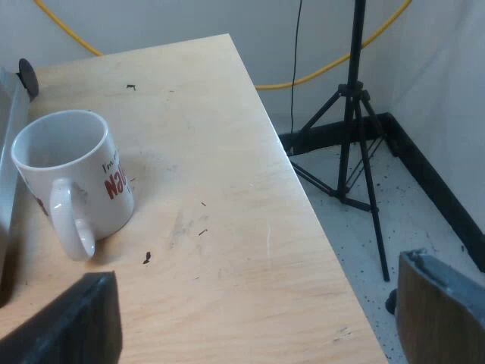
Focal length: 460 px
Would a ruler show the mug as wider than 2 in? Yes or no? yes
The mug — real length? ~4.8 in
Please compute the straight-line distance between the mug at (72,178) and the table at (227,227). ~5.7 in
